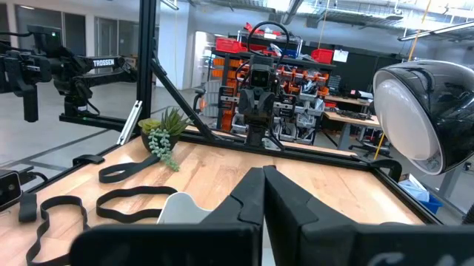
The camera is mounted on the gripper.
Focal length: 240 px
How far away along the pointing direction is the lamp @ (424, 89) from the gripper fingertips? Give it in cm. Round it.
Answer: Something like 13 centimeters.
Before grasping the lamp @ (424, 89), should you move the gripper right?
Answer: yep
